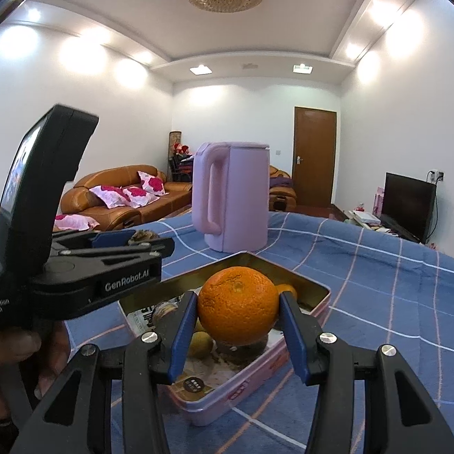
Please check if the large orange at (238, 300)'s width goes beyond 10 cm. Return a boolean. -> False
